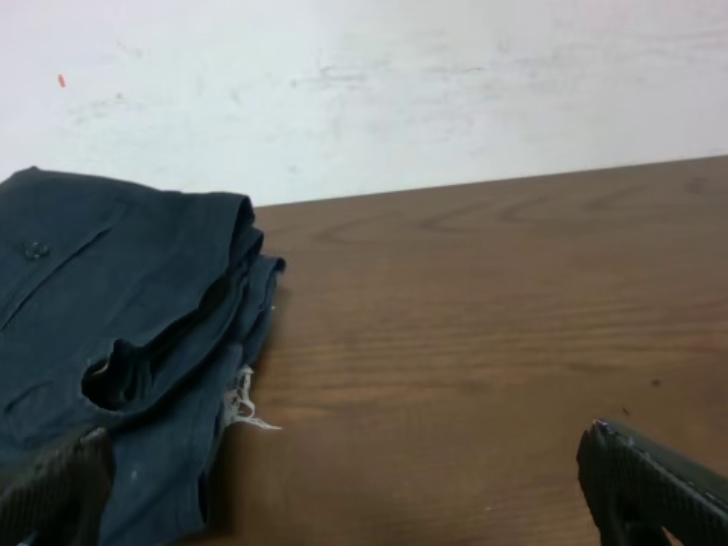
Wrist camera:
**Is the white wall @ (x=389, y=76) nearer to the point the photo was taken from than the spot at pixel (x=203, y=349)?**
No.

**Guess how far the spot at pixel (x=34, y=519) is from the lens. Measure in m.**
0.070

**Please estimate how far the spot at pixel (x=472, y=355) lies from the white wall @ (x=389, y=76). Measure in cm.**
33.9

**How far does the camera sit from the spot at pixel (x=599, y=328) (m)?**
0.379

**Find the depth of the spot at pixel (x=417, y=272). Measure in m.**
0.459

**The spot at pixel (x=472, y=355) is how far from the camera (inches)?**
14.2

